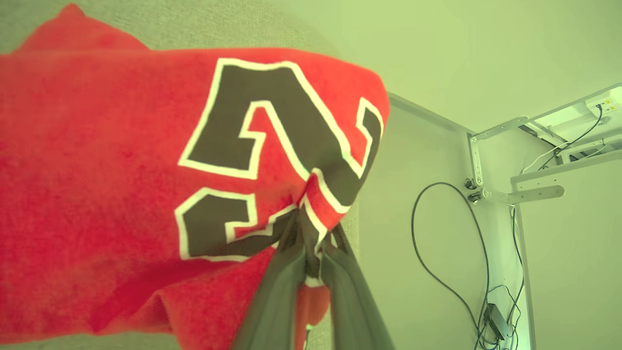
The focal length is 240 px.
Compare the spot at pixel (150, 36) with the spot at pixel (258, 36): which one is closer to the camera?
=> the spot at pixel (150, 36)
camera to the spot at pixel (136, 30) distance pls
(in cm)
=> 19.2 cm
